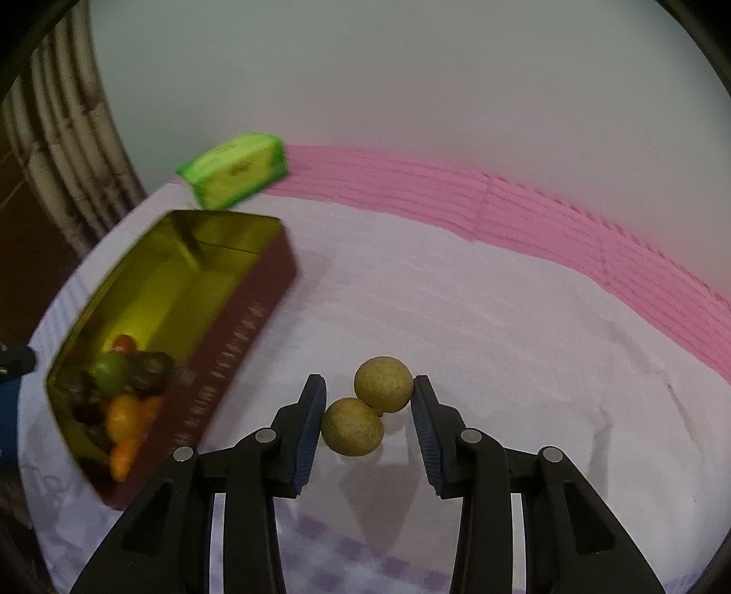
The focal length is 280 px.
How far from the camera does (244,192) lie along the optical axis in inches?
12.28

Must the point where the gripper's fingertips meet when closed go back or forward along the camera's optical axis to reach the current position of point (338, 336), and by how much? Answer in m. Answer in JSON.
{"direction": "forward", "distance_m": 0.062}

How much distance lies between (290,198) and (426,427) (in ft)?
0.984

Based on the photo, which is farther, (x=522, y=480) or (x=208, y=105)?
(x=208, y=105)

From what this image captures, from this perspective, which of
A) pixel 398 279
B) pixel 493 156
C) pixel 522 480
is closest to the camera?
pixel 522 480

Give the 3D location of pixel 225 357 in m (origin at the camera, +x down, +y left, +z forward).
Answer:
(0.030, 0.089, 0.160)

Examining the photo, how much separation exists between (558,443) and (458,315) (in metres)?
0.115

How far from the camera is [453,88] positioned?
0.248 meters

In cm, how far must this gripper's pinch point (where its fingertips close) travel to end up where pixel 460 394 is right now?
6.6

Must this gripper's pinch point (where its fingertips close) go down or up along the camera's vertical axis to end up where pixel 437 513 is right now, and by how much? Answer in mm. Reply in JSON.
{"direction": "down", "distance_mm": 73}

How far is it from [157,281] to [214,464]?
259 millimetres

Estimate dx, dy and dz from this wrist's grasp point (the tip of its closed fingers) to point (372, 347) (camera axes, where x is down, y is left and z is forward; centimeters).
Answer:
(-1.2, -0.3, 5.4)

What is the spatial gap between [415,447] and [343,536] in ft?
0.216

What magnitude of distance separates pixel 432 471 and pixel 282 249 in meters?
0.174

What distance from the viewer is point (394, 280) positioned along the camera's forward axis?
8.55 inches

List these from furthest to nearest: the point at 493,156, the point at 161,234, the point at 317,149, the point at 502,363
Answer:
the point at 317,149
the point at 493,156
the point at 161,234
the point at 502,363

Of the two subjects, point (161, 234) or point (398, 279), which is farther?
point (161, 234)

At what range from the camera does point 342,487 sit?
0.132 meters

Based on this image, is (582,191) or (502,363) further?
(582,191)

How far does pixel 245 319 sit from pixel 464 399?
0.148 meters

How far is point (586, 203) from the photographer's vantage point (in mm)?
261

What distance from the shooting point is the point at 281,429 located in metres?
0.081

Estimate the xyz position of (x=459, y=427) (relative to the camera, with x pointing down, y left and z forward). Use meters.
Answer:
(0.038, -0.030, 0.082)

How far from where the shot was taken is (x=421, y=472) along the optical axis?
0.441 feet

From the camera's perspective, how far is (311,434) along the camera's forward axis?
8.9cm

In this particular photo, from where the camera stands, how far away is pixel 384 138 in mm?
344

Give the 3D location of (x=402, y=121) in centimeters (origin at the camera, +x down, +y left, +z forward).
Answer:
(-25.4, -4.8, 31.3)
